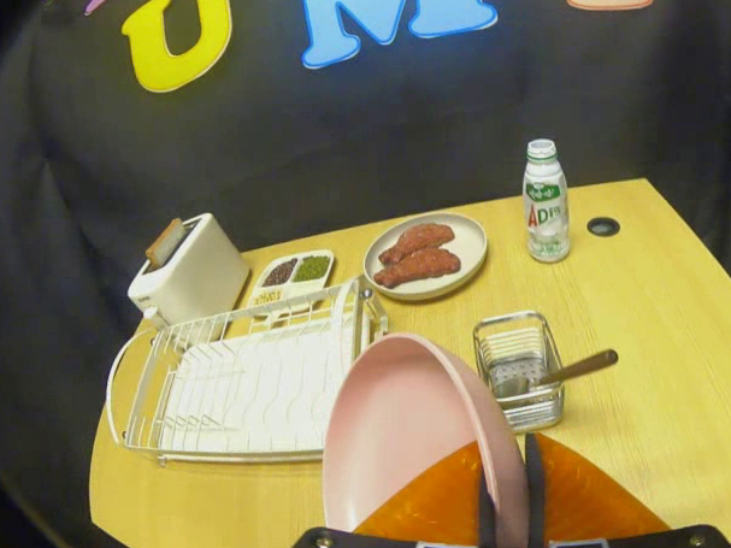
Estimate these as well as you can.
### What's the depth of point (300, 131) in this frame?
72 cm

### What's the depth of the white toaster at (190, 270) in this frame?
65 cm

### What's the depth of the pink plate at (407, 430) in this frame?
21 cm

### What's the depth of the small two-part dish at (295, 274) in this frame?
73 cm

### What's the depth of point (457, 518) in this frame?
8 cm

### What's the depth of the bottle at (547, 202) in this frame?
47 cm

